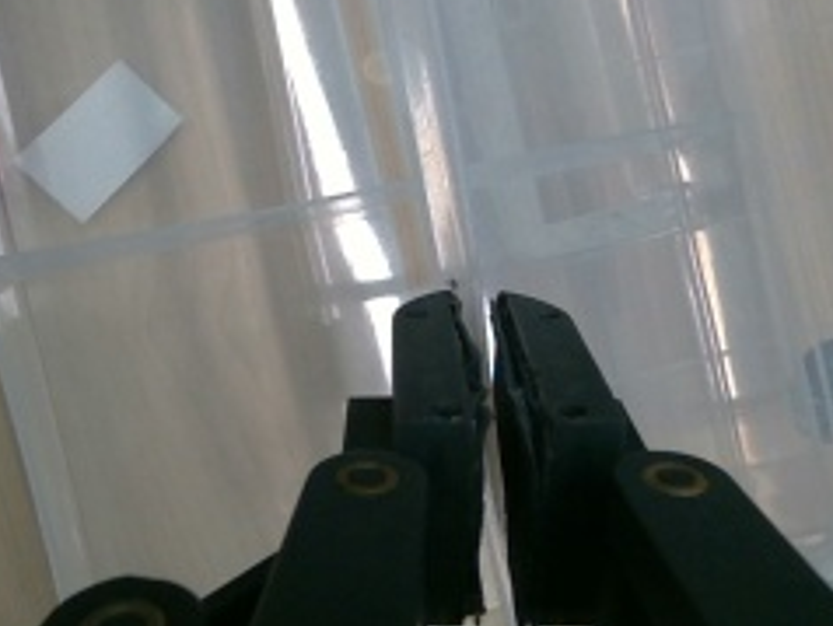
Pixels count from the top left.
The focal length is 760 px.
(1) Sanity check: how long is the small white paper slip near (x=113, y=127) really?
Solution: approx. 5 centimeters
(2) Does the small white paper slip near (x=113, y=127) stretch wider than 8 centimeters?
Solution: no
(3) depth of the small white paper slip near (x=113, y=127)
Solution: approx. 28 centimeters
